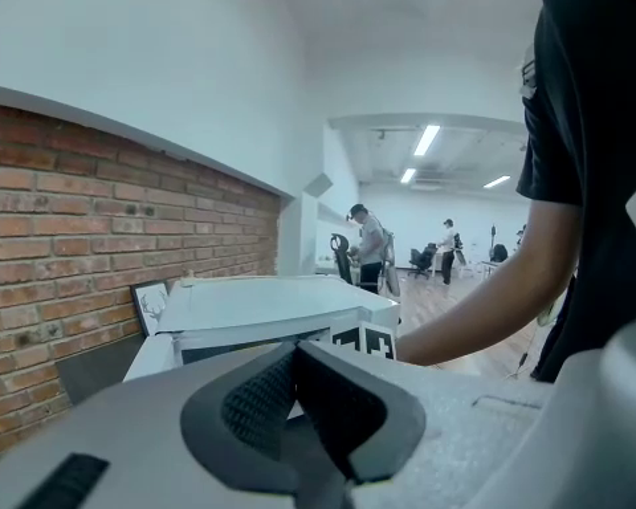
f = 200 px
Query: Which is nearer to us in this shot, point (198,233) or the microwave near (260,298)?
Result: Looks like the microwave near (260,298).
Query: how far between point (304,163) and the microwave near (260,298)
(in m) Round it.
Result: About 1.3 meters apart.
Query: Who's closer to the camera, point (410,252) or point (304,163)?
Result: Point (304,163) is nearer.
Query: I'd like to know which is nearer the camera: point (358,134) or point (139,293).
Result: It's point (139,293).
Query: Q: distance between point (139,293) and point (410,252) (m)? Round it.
Result: ~5.3 meters
Query: From where the camera sits, does point (461,119) lie nearer than point (415,321)? Return a boolean.
Result: true
